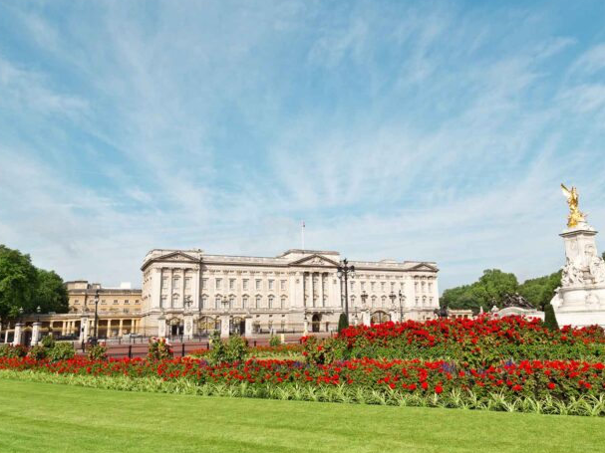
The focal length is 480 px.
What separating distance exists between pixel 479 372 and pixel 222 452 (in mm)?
6062

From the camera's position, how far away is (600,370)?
9142mm

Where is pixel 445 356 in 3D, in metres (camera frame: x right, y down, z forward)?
(5.00, 4.58, 16.77)

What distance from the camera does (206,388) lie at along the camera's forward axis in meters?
12.3

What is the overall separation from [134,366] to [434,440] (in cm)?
1169

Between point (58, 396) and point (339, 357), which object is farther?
point (339, 357)

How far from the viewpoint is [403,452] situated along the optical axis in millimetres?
6169

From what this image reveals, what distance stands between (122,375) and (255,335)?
144ft

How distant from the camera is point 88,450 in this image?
21.4 ft

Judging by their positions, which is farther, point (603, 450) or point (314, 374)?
point (314, 374)

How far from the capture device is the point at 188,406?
1009 centimetres

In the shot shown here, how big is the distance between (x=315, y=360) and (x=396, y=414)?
18.2 feet

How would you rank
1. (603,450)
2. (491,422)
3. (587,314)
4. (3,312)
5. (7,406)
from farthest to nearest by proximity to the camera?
(3,312) → (587,314) → (7,406) → (491,422) → (603,450)

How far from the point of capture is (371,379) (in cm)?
1110

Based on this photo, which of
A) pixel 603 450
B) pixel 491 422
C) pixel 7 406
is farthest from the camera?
pixel 7 406

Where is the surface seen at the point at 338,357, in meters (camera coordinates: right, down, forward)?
(1.35, 4.93, 18.06)

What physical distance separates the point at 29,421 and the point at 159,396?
3210 mm

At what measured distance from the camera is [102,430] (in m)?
7.97

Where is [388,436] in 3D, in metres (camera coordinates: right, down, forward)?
(1.25, 3.06, 6.99)

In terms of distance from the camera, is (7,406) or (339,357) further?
(339,357)

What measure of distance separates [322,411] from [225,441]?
2575mm

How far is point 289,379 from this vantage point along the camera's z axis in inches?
476

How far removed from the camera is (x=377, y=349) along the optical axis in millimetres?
18156
